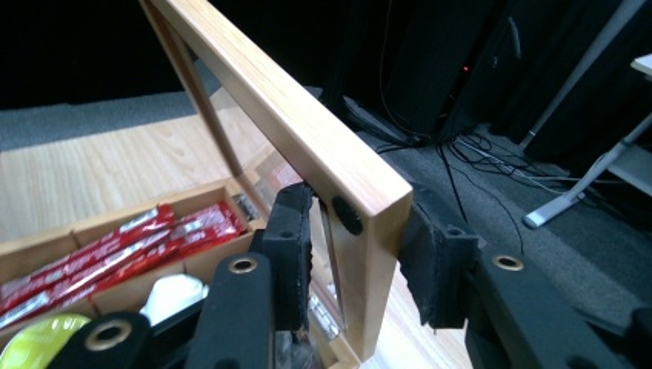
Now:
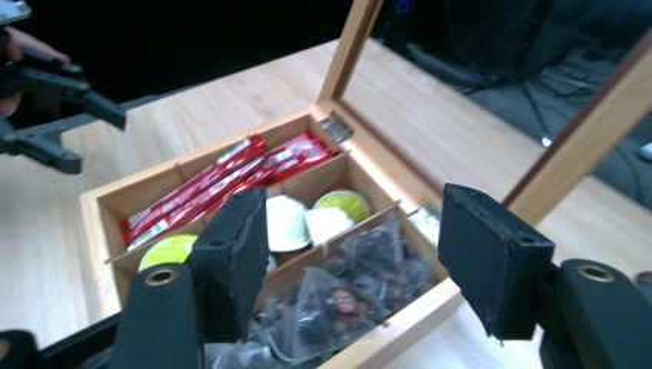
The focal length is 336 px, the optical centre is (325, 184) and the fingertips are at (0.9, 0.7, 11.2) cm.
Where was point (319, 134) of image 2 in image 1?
[231, 207]
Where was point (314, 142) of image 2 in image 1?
[225, 214]
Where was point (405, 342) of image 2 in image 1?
out of view
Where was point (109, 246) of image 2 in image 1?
out of view
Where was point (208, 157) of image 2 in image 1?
[110, 225]
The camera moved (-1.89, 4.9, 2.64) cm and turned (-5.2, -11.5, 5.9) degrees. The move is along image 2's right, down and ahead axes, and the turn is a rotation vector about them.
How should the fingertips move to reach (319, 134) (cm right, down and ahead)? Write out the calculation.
Match in image 1: (231, 207)
Lens distortion: small
Without the rotation = (231, 207) rotated by (5.2, 11.5, -5.9) degrees = (302, 182)
Parallax in y = 182 - 134 = 48 px
Pixels from centre = 182 - 184 = -2 px
Depth = (focal length · move down - pixels from centre · move ahead) / parallax = (336 · 4.9 - (-2) · 2.64) / 48 = (1646.4 - (-5.28)) / 48 = 1651.68 / 48 = 34.4 cm
Right of the camera = (x - centre x) · depth / focal length = (319 - 325) · 34.4 / 336 = -0.6 cm
Down from the camera = (y - centre y) · depth / focal length = (134 - 184) · 34.4 / 336 = -5.1 cm
From the fingertips = (right, down, depth) - fingertips = (-0.6, -5.1, 34.4) - (0.9, 0.7, 11.2) = (-1.5, -5.8, 23.2) cm
Between the fingers? no
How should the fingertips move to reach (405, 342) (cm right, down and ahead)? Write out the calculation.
Match in image 1: out of view, so can't triangulate
Depth by eye ≈ 23.4 cm
Right of the camera = (x - centre x) · depth / focal length = (405 - 325) · 23.4 / 336 = 5.6 cm
Down from the camera = (y - centre y) · depth / focal length = (342 - 184) · 23.4 / 336 = 11.0 cm
From the fingertips = (right, down, depth) - fingertips = (5.6, 11.0, 23.4) - (0.9, 0.7, 11.2) = (4.7, 10.3, 12.2) cm
Between the fingers? no
